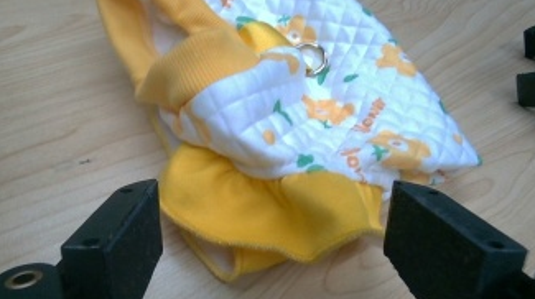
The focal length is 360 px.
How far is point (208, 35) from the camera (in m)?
0.138
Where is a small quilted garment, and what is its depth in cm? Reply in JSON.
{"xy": [300, 115], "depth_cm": 17.0}
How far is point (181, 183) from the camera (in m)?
0.144
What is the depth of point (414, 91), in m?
0.185
